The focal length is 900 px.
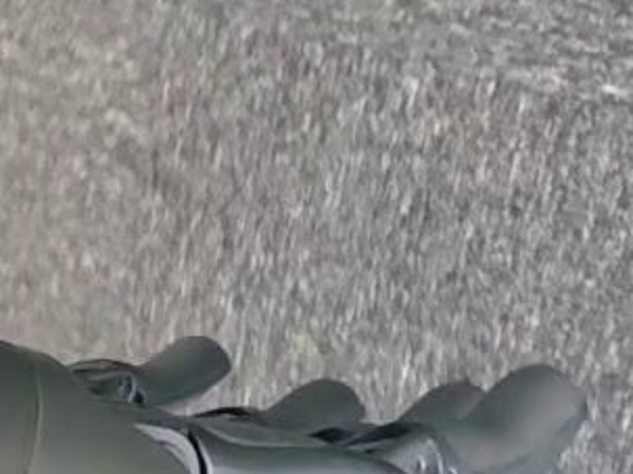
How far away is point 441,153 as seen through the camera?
483 millimetres

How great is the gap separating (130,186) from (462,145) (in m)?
0.232

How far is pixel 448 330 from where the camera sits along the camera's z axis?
0.502 meters

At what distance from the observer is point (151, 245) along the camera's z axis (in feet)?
1.942

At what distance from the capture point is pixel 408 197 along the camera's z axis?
497mm

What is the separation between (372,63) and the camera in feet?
1.610

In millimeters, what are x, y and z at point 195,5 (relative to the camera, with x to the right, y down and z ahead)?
(-74, -142, 539)

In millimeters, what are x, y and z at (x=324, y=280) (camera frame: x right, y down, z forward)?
(5, 25, 533)

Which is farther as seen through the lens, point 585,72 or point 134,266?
point 134,266

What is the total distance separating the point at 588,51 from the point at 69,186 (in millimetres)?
358

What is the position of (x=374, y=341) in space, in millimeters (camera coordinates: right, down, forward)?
(33, 59, 526)

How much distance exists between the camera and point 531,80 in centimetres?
45.2

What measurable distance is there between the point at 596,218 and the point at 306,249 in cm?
16.9

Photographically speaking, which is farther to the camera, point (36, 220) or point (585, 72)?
point (36, 220)

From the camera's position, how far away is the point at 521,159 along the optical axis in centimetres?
46.3

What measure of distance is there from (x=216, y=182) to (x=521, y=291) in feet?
0.647

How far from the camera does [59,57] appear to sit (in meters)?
0.599

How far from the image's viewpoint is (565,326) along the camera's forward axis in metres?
0.470

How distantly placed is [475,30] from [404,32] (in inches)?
1.55

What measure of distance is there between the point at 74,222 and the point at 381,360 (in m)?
0.241

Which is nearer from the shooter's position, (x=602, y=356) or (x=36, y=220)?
(x=602, y=356)
